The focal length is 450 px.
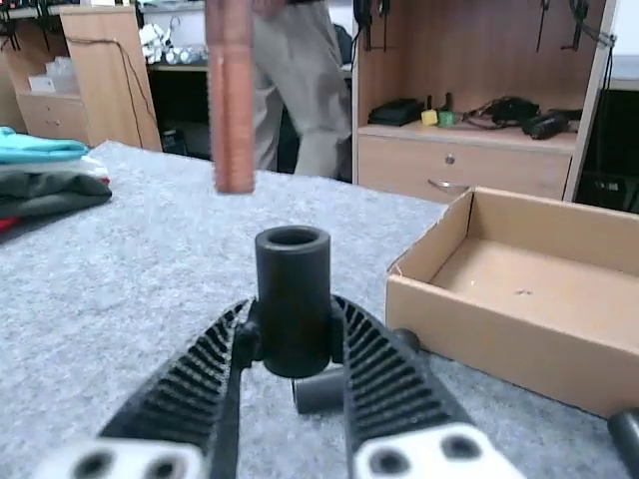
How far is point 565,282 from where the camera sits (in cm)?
29.7

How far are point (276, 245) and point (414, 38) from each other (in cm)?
135.9

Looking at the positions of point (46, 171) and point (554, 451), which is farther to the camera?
point (46, 171)

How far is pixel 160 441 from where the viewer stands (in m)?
0.080

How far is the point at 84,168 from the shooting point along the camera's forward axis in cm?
48.1

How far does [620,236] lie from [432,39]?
113.2 cm

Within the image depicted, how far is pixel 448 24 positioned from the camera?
1.240m

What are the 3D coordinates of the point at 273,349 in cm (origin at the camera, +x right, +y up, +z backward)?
(-1.1, -3.1, -11.9)

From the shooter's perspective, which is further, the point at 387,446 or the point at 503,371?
the point at 503,371

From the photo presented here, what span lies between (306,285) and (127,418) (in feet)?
0.159

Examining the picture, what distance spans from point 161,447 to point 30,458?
0.591 feet

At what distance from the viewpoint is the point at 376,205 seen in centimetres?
41.0

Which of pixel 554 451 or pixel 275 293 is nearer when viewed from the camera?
pixel 275 293

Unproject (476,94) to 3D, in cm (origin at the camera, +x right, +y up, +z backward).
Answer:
(45.9, 38.8, -128.3)

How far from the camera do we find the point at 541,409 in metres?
0.215

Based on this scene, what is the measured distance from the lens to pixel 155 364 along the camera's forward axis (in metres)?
0.254

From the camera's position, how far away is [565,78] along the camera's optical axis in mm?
1146

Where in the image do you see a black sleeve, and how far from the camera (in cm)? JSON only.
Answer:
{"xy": [292, 289], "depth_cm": 11.3}
